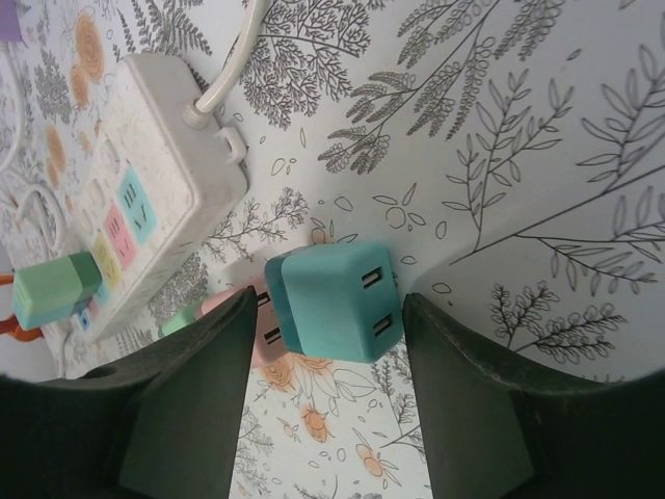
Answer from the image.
Input: Which side of the teal plug at 54,290, left or right in the camera view, faces away from the power strip at 164,181?
A: left B: right
Output: A
Input: If a scanner read the photo column by column starting from the right, which would it reach first: the teal plug at 54,290 or the power strip at 164,181?
A: the teal plug B: the power strip
Output: B
Input: If a background remover erased everything farther away than the nearer of the power strip at 164,181 and the teal plug at 54,290, would the power strip at 164,181 be erased?
A: yes B: no
Output: B
